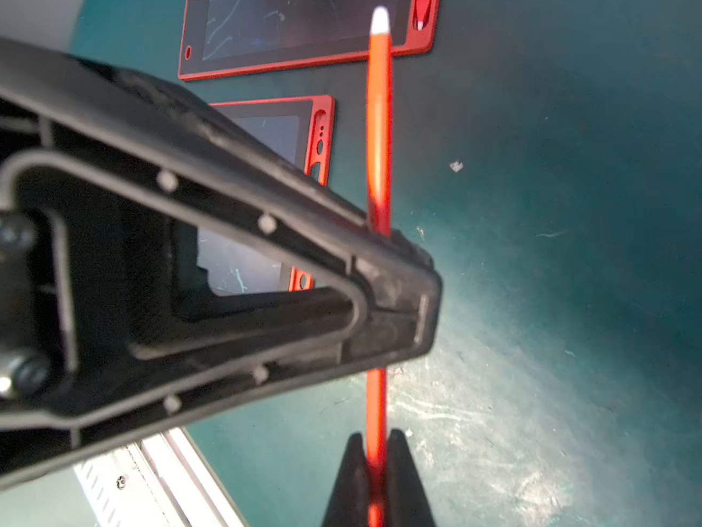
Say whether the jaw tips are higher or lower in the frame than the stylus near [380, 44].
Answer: lower
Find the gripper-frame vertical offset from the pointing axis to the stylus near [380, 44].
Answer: up 0.090 m
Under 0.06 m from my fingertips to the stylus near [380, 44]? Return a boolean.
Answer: false
